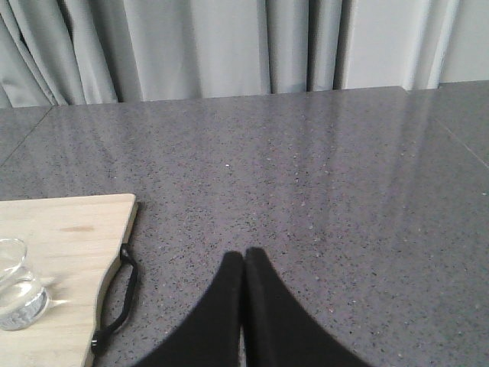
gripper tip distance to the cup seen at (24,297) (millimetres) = 263
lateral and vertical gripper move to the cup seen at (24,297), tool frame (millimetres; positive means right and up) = (-176, -126)
